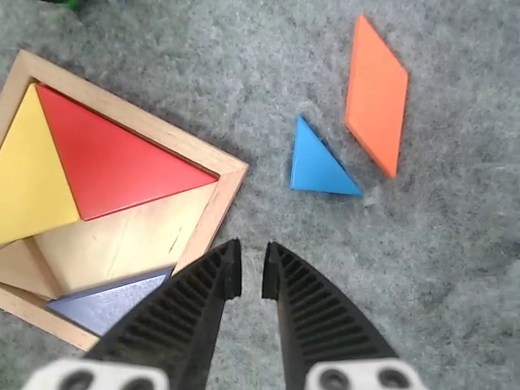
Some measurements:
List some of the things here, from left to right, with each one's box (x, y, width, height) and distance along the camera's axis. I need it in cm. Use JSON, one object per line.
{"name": "yellow triangle block", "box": [0, 84, 80, 159], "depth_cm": 17.3}
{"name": "wooden triangle block", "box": [0, 237, 63, 62], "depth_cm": 17.9}
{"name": "wooden puzzle tray", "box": [0, 50, 248, 299], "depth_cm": 17.4}
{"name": "red triangle block", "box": [37, 85, 179, 135], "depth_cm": 17.2}
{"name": "blue triangle block", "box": [46, 267, 126, 69], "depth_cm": 18.0}
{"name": "blue triangle block", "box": [291, 115, 72, 81], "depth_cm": 17.1}
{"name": "orange parallelogram block", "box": [345, 15, 63, 163], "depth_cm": 16.6}

